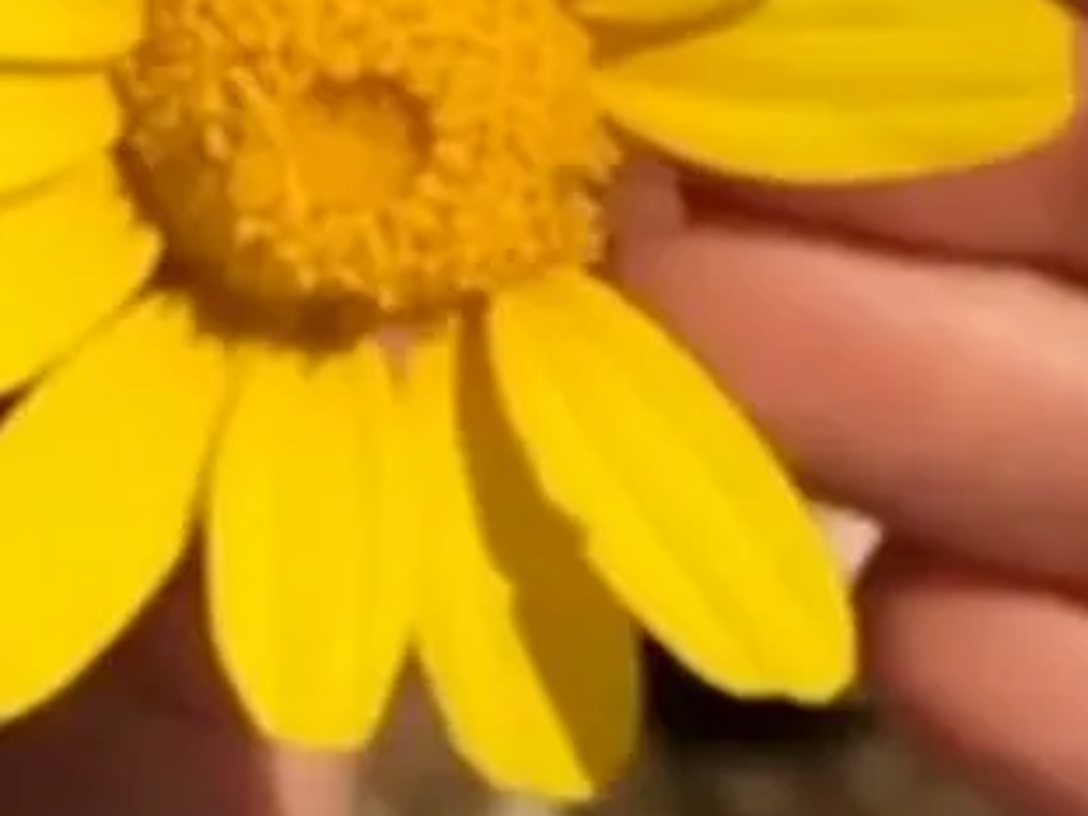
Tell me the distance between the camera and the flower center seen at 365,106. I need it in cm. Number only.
28.9
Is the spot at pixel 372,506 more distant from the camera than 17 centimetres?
yes
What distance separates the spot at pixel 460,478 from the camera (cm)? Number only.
28.9
